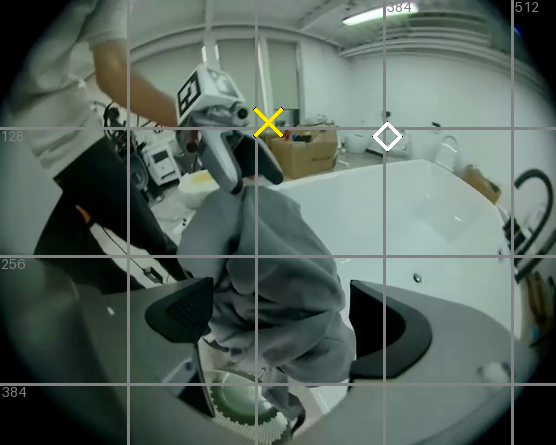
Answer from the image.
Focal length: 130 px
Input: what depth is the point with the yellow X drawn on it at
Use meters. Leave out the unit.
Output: 2.41
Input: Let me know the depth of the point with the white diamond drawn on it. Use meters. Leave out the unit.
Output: 2.16
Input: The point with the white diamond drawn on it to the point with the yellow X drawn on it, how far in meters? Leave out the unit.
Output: 2.71
